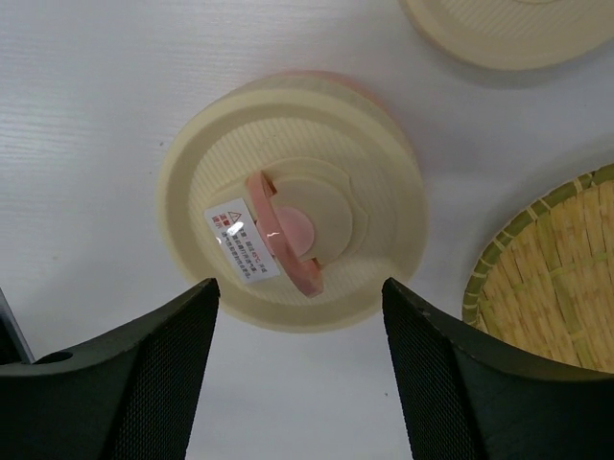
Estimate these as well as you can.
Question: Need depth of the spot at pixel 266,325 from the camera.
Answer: 18.5 cm.

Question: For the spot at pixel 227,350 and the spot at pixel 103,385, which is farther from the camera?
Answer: The spot at pixel 227,350 is farther.

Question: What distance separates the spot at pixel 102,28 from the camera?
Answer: Looks like 19.0 cm.

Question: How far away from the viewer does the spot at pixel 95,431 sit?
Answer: Depth: 6.4 cm.

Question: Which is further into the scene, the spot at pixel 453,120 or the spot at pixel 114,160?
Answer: The spot at pixel 114,160 is the farther one.

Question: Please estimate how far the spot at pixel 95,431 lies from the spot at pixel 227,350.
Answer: Around 24.3 cm, point to point.

